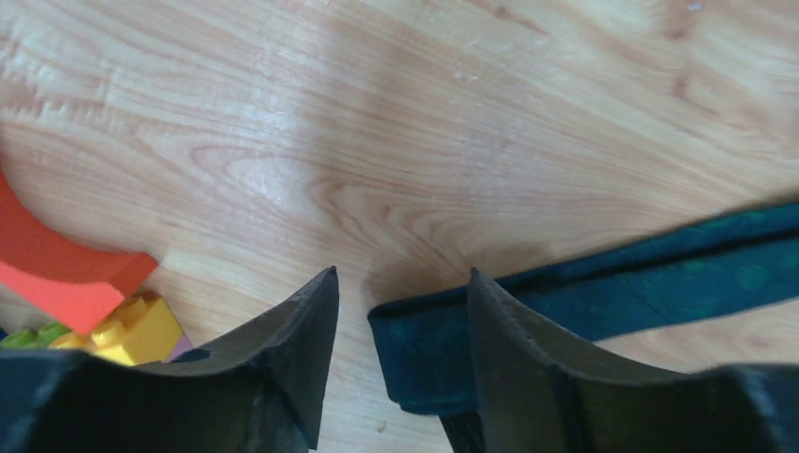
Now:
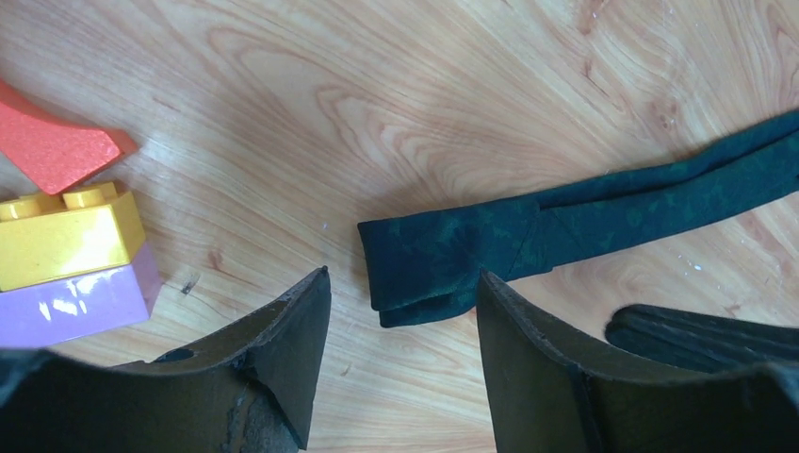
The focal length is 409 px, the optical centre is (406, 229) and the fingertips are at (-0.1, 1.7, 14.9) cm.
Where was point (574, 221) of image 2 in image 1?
[650, 289]
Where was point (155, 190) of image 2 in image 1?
[181, 294]
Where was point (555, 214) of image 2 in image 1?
[621, 282]
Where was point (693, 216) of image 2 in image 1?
out of view
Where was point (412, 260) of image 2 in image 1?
[418, 361]
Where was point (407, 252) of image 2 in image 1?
[412, 354]
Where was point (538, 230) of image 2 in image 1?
[594, 304]
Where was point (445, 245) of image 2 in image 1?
[449, 346]
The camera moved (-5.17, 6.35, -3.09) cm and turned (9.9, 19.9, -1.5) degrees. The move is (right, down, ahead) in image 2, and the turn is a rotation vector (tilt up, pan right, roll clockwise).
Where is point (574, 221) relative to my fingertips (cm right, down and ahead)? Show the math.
Same point in image 1: (650, 289)
Lens distortion: small
Without the rotation = (650, 289) rotated by (-9.9, -19.9, 1.5) degrees = (488, 356)
Parallax in y = 356 - 221 = 135 px
Pixels from centre = 356 - 229 = 127 px
Depth = (focal length * move down - pixels from centre * move ahead) / parallax = (409 * 6.35 - 127 * (-3.09)) / 135 = (2597.15 - (-392.43)) / 135 = 2989.58 / 135 = 22.1 cm
Right of the camera = (x - centre x) * depth / focal length = (574 - 406) * 22.1 / 409 = 9.1 cm
Down from the camera = (y - centre y) * depth / focal length = (221 - 229) * 22.1 / 409 = -0.4 cm
Offset = (right, down, depth) - fingertips = (9.1, -0.4, 22.1) - (-0.1, 1.7, 14.9) = (9.2, -2.1, 7.2) cm
Is that point where the fingertips would close? no
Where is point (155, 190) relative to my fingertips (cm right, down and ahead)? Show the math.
Same point in image 1: (181, 294)
Lens distortion: small
Without the rotation = (181, 294) rotated by (-9.9, -19.9, 1.5) degrees = (-86, 395)
Parallax in x = -86 - 155 = -241 px
Pixels from centre = -86 - 406 = -492 px
Depth = (focal length * move right - pixels from centre * move ahead) / parallax = (409 * (-5.17) - (-492) * (-3.09)) / (-241) = (-2114.53 - 1520.28) / (-241) = -3634.81 / (-241) = 15.1 cm
Right of the camera = (x - centre x) * depth / focal length = (155 - 406) * 15.1 / 409 = -9.3 cm
Down from the camera = (y - centre y) * depth / focal length = (190 - 229) * 15.1 / 409 = -1.4 cm
Offset = (right, down, depth) - fingertips = (-9.3, -1.4, 15.1) - (-0.1, 1.7, 14.9) = (-9.2, -3.1, 0.2) cm
Is that point where the fingertips would close? no
